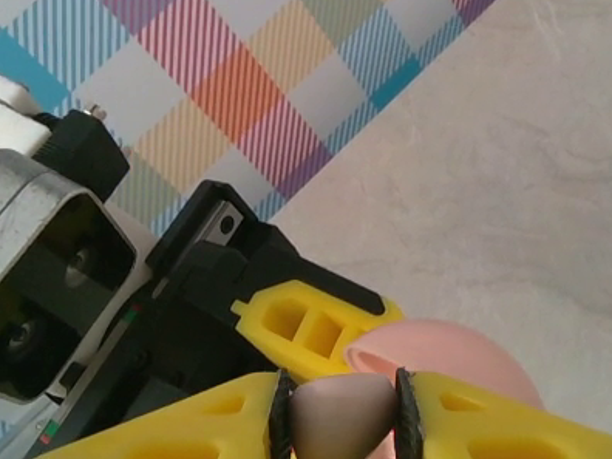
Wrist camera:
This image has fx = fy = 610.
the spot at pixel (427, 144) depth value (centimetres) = 65.1
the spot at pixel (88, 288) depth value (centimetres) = 13.8
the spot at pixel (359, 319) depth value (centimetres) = 15.6
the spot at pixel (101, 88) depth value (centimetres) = 64.2
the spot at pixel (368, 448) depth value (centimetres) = 9.1
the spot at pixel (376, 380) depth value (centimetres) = 8.9
